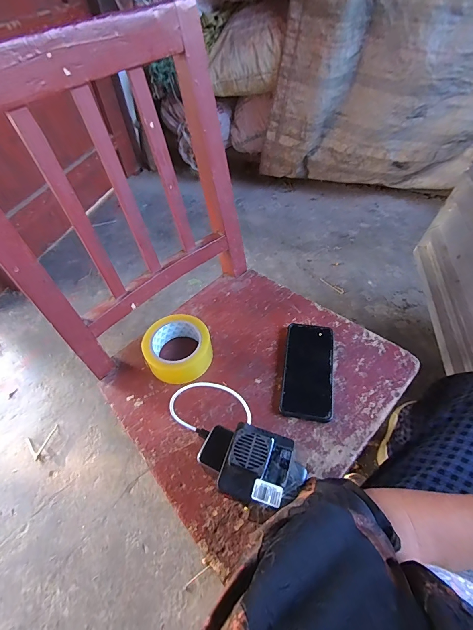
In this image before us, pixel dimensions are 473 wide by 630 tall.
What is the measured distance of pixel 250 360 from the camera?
0.529 metres

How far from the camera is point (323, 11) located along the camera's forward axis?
107.9 centimetres

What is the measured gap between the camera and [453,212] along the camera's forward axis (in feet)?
2.843

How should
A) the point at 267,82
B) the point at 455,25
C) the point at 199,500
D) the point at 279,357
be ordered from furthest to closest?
the point at 267,82 > the point at 455,25 > the point at 279,357 > the point at 199,500

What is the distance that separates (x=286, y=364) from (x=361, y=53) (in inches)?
52.37

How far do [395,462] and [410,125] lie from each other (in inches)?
53.11

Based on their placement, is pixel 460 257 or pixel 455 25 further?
pixel 455 25

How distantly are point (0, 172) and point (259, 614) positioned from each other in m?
0.437

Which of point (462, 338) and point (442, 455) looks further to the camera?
point (462, 338)

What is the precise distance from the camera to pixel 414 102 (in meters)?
1.205

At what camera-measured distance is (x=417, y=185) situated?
1.538 metres

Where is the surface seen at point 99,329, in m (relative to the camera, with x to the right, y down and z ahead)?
(-0.209, 0.022, 0.485)

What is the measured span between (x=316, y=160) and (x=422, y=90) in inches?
18.93

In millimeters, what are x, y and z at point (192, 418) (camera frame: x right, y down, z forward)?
(-65, 156, 475)

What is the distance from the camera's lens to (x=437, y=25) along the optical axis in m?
1.034

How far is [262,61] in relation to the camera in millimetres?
1279

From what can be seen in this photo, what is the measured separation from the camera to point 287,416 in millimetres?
465

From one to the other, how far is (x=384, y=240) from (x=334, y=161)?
17.64 inches

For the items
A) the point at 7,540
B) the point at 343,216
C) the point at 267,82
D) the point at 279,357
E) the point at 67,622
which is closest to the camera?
the point at 279,357

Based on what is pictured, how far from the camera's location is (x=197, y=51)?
1.364ft

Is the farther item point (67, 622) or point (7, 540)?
point (7, 540)

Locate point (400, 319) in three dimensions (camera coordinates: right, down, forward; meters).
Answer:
(0.589, 0.015, 1.136)

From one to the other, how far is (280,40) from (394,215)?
35.42 inches
